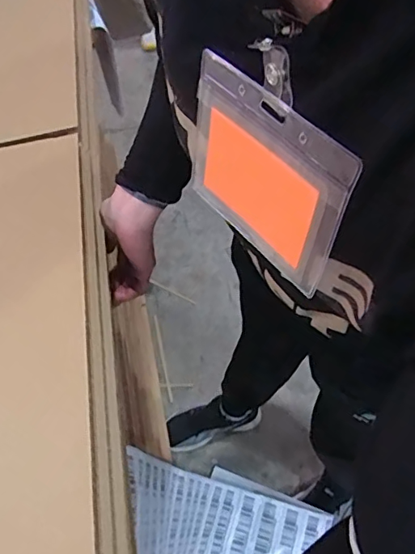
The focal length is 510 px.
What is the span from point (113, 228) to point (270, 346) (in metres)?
0.703

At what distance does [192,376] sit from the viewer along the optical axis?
1343 mm

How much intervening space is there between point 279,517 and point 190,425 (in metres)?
0.282

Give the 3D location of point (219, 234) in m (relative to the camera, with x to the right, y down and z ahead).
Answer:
(0.039, -0.134, 1.607)

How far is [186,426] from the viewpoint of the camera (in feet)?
3.970

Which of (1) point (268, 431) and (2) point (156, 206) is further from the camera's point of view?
(1) point (268, 431)

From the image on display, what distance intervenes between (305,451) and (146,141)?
3.181ft

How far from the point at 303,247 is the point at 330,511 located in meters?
1.043

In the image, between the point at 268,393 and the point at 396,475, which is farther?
the point at 268,393

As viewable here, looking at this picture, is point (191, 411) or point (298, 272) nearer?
point (298, 272)

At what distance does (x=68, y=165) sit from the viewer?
587 mm

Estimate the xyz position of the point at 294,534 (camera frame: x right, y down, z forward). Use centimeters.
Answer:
(17.6, 52.1, 103.3)

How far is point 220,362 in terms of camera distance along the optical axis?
1.344 meters

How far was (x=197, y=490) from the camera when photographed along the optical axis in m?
0.933

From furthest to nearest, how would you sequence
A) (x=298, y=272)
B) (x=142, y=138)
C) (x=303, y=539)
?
(x=303, y=539) → (x=142, y=138) → (x=298, y=272)

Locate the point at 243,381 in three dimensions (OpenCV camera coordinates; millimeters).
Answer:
(84, 240, 1172)

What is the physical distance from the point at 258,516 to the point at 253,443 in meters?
0.238

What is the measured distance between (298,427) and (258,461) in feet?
0.454

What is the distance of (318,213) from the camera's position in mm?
220

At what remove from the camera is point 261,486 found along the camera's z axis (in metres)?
1.166

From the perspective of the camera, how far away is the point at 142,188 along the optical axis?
0.531 meters

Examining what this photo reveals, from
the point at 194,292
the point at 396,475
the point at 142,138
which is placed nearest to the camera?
the point at 396,475

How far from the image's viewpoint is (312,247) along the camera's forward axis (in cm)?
23.3
